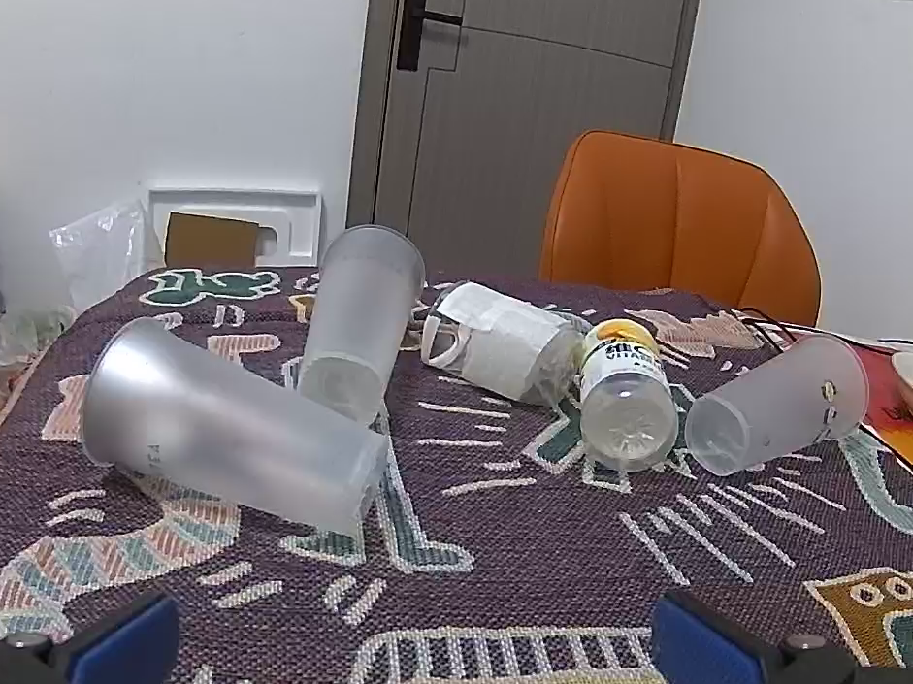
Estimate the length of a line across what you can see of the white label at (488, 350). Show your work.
Real size: about 6.5 cm
Edge pixels: (475, 383), (510, 298)
Apparent size = sqrt((510 - 475)^2 + (383 - 298)^2) = 92 px
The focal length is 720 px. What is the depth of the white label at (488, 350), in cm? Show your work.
Depth = focal length * real size / apparent size = 720 * 6.5 / 92 = 50.9 cm
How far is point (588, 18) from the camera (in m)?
1.648
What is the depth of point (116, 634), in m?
0.108
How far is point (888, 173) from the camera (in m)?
1.076
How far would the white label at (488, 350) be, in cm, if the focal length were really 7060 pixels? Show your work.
Depth = focal length * real size / apparent size = 7060 * 6.5 / 92 = 498.8 cm
